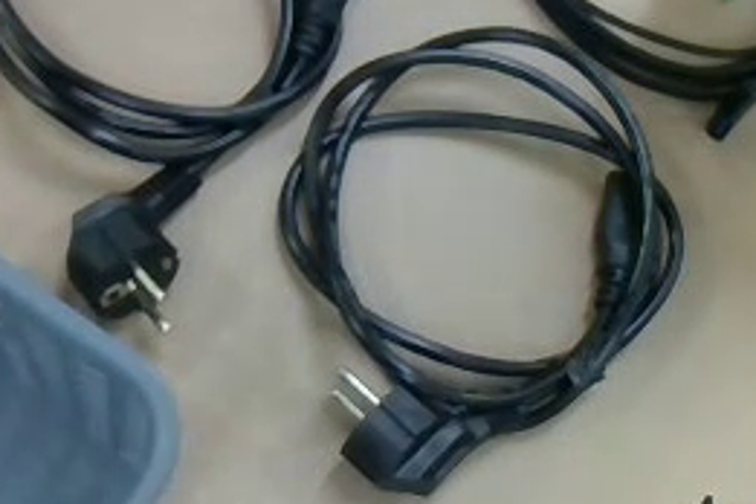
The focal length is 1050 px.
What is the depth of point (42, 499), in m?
0.357
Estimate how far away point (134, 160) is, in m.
0.400
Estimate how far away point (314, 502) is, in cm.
38.0
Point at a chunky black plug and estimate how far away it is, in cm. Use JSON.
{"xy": [120, 256], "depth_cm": 35.7}
